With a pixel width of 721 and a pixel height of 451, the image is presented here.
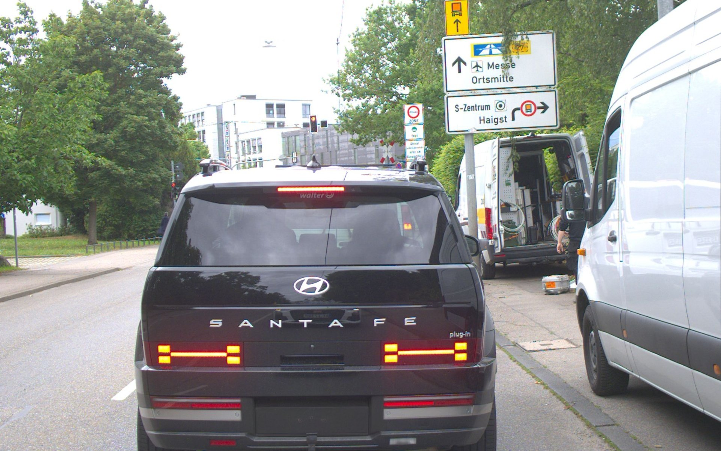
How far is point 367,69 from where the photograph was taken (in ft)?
205

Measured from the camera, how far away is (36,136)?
117ft

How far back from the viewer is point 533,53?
22.7 m

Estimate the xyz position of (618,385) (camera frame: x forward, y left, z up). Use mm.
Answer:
(9392, -1900, -1191)

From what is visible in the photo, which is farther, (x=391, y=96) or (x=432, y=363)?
(x=391, y=96)

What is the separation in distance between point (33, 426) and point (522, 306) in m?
10.3

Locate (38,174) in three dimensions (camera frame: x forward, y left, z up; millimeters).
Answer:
(34695, 8607, 1245)

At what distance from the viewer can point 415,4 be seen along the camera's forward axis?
65182 millimetres

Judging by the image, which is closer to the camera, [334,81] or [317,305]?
[317,305]

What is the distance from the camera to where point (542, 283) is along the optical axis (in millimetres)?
22175

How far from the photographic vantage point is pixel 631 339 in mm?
8439

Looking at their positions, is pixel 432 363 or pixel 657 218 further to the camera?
pixel 657 218

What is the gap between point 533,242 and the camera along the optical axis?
23.5m

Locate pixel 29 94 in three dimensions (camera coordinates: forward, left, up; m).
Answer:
(35.50, 9.07, 3.48)

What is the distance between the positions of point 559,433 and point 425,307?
9.66 ft

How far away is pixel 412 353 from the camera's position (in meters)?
5.98

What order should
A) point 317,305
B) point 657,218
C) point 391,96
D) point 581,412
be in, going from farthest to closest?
point 391,96 > point 581,412 > point 657,218 > point 317,305

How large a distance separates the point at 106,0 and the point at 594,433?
54.0 meters

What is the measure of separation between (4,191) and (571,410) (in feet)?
93.0

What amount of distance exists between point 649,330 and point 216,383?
124 inches

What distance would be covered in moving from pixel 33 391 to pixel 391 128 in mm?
52954

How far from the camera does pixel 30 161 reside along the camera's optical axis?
3540 cm

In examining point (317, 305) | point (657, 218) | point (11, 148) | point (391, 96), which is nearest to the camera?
point (317, 305)
